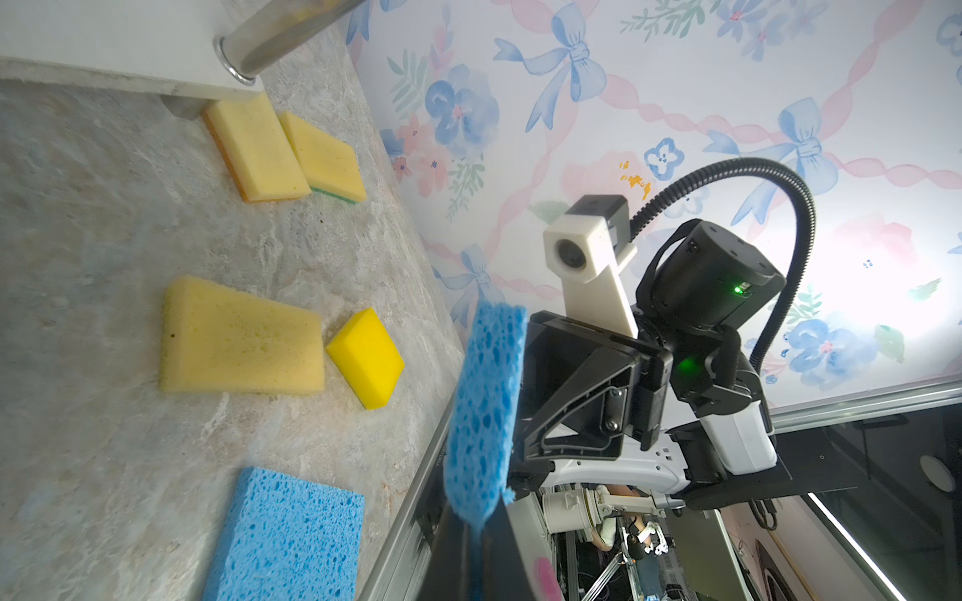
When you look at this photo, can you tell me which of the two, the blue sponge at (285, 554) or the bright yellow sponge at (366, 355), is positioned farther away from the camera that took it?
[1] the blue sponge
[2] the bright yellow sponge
2
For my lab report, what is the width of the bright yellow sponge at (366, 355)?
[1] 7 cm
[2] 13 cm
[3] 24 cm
1
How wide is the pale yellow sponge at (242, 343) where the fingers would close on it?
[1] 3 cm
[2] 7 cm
2
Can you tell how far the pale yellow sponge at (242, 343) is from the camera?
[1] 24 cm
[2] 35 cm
1
